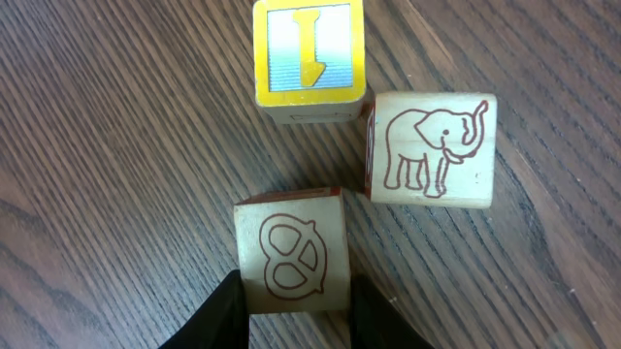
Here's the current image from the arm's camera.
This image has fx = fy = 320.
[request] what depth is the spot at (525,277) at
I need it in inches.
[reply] The spot at (525,277) sits about 4.1 in away.
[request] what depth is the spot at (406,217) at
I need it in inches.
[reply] The spot at (406,217) sits about 4.3 in away.
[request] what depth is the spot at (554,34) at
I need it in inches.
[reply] The spot at (554,34) sits about 4.1 in away.
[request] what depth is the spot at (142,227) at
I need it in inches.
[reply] The spot at (142,227) sits about 4.7 in away.
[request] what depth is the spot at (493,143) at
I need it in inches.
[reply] The spot at (493,143) sits about 3.1 in away.
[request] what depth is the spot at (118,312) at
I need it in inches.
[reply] The spot at (118,312) sits about 4.8 in away.
